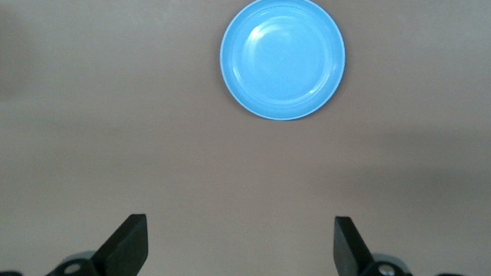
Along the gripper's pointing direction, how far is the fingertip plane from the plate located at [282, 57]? Roughly 0.37 m ahead of the tips.
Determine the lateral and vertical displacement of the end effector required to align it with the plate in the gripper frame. The move is 0.04 m right and 0.10 m up.
